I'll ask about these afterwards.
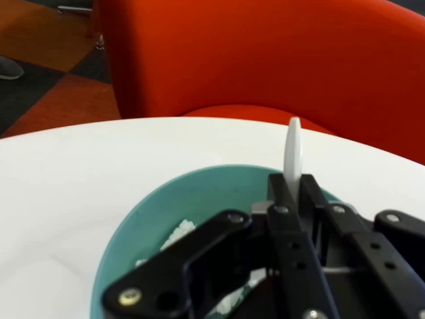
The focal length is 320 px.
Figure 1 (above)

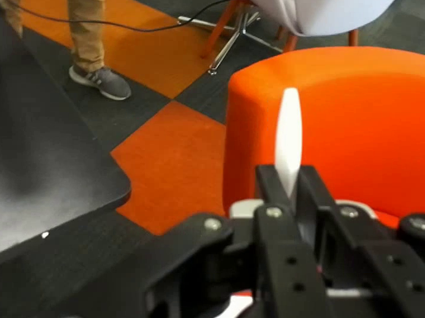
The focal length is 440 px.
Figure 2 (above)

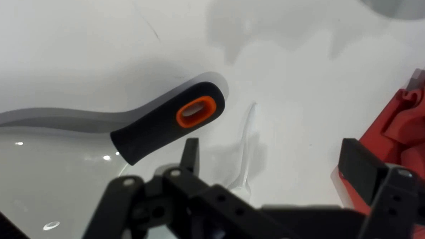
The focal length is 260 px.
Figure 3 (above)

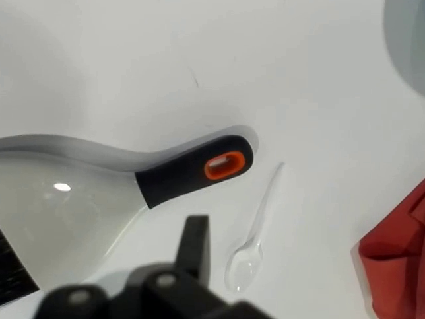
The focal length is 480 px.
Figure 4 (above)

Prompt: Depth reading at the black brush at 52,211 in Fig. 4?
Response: 407 mm from the camera.

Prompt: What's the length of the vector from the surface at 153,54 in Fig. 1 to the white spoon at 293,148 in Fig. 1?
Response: The distance is about 595 mm.

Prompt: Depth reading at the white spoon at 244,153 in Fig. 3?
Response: About 284 mm.

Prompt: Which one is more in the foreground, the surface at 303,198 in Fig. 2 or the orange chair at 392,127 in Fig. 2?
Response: The nearer one is the surface at 303,198 in Fig. 2.

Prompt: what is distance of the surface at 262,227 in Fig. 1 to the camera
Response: Estimated at 124 mm.

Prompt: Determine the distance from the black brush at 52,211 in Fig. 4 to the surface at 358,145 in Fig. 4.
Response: About 281 mm, straight-line.

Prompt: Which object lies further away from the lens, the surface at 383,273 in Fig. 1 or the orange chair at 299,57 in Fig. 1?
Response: It would be the orange chair at 299,57 in Fig. 1.

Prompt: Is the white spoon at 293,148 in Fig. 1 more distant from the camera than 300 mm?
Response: Nope

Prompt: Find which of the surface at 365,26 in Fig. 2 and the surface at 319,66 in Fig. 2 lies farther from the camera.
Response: I'd go with the surface at 365,26 in Fig. 2.

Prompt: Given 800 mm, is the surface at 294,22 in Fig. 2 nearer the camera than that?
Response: Nope

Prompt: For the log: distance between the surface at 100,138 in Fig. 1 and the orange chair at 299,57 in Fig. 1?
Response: Looks like 696 mm.

